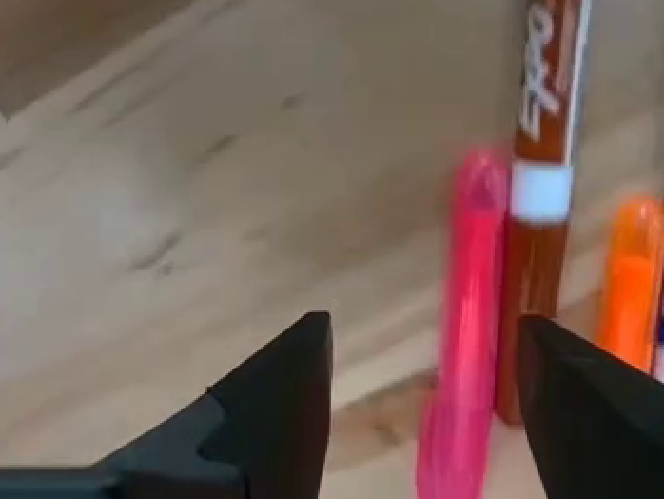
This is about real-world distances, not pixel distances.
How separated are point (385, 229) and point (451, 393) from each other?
0.038 metres

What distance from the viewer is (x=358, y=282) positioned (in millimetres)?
130

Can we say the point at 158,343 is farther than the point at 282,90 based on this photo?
Yes

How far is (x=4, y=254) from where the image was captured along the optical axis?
0.436 feet

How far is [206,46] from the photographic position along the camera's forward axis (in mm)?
115

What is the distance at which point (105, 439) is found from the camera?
150 mm

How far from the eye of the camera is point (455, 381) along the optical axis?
5.05 inches

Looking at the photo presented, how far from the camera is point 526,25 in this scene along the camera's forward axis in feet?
0.354

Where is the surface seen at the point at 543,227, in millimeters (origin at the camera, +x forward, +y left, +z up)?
(115, -40, 4)

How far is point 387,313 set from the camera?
133 mm

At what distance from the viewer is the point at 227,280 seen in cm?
13.2

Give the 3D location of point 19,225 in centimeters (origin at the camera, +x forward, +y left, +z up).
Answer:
(13.0, 6.4, 0.5)

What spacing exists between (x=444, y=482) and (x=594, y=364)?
2.63 inches

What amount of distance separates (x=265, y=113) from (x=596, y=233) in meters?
0.070

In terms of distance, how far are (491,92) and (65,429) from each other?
122 mm

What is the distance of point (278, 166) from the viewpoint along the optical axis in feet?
0.401

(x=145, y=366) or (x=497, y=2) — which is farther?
(x=145, y=366)

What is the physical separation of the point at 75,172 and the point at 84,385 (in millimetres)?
50

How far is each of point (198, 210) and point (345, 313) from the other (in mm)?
37

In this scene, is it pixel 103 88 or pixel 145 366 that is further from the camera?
pixel 145 366

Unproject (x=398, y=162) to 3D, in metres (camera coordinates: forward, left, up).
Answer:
(0.120, -0.013, 0.017)
